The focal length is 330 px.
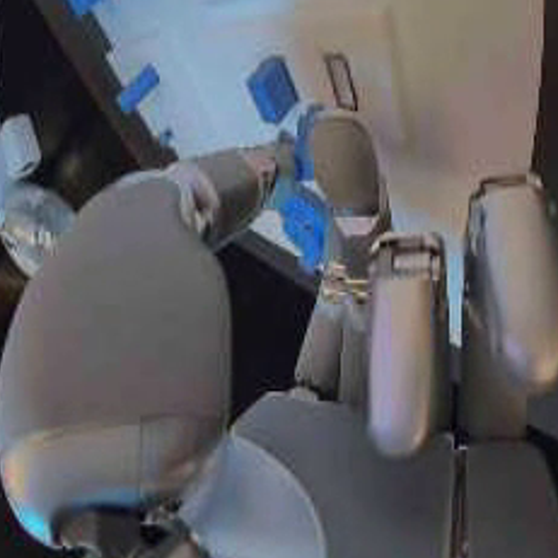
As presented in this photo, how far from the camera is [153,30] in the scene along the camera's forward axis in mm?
203

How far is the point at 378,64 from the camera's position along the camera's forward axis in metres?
0.109

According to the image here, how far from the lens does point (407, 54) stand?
0.340 ft

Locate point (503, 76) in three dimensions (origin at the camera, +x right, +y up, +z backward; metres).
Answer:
(0.077, 0.051, -0.084)

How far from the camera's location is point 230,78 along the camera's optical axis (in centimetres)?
18.4

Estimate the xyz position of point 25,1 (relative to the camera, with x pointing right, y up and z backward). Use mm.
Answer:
(-494, 399, -408)

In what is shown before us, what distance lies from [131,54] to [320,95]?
21.8cm

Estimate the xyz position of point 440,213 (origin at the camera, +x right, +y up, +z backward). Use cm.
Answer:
(8.1, 2.4, -15.0)

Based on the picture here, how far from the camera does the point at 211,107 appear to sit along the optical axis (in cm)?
22.7

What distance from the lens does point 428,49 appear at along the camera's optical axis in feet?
0.315

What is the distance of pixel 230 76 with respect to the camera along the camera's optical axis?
0.181 metres

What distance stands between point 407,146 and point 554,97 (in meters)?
0.067

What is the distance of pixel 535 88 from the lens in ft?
0.260

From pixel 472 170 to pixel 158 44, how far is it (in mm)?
228

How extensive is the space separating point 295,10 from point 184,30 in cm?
9.9

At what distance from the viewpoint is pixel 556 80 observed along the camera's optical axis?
0.237 ft
